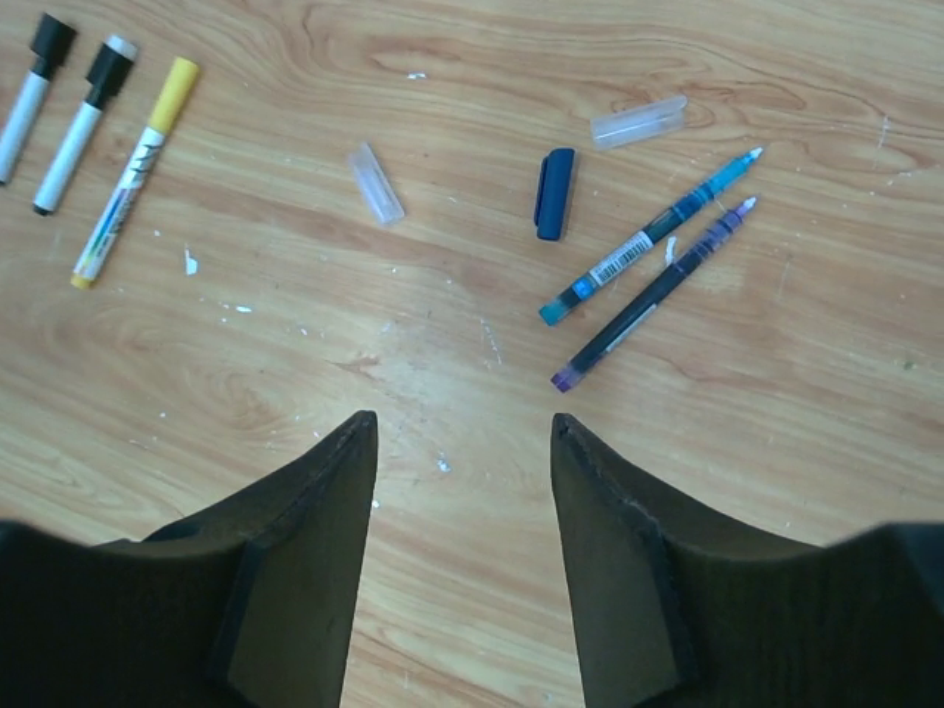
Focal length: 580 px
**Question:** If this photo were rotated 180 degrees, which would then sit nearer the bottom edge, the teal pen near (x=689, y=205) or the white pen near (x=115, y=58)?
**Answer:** The white pen.

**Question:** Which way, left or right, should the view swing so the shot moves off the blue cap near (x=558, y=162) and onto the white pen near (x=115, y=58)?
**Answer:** Left.

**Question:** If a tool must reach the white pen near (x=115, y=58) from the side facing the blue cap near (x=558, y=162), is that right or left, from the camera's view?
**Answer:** Right.

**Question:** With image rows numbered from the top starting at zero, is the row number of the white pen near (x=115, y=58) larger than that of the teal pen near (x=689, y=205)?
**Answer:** No.

